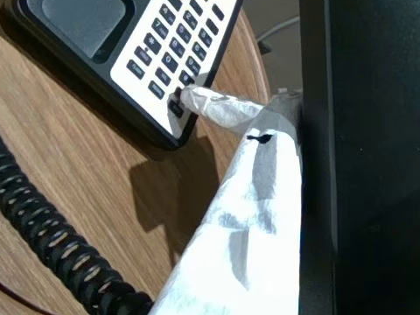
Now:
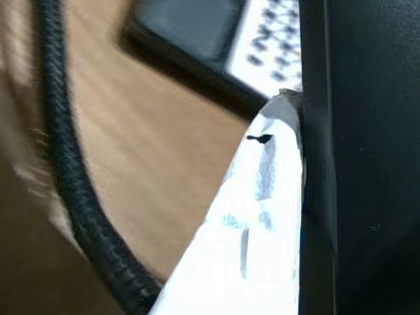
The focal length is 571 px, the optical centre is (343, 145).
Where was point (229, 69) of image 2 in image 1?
[108, 72]
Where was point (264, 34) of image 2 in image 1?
[153, 46]
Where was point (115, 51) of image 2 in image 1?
out of view
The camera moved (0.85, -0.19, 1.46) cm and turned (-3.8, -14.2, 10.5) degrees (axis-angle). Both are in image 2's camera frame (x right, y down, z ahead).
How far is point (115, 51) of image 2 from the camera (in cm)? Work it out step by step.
Same point in image 1: out of view, so can't triangulate
Depth by eye ≈ 35.7 cm
